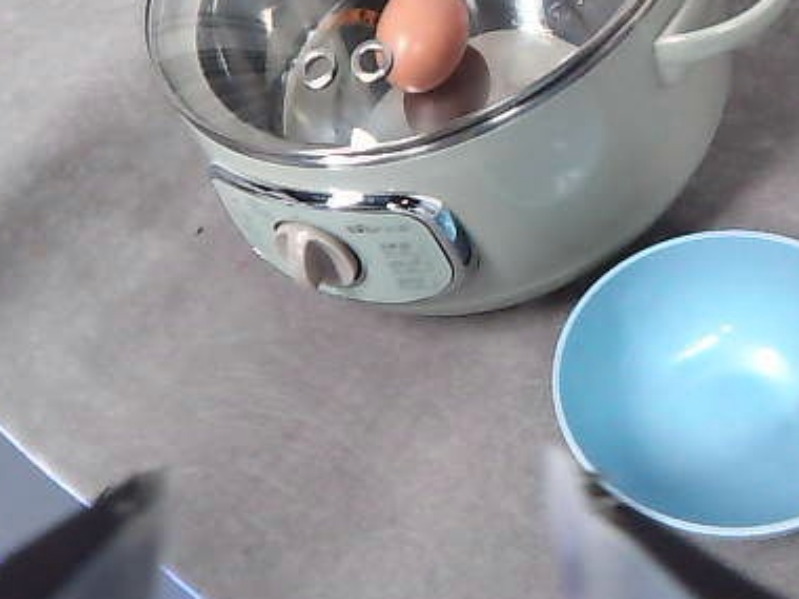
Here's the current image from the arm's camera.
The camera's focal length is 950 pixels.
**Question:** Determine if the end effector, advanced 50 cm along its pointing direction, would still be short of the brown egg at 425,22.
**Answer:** no

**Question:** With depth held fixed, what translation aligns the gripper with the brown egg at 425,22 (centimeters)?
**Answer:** 2.8 cm right; 3.7 cm up

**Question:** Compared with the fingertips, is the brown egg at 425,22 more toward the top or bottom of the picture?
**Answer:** top

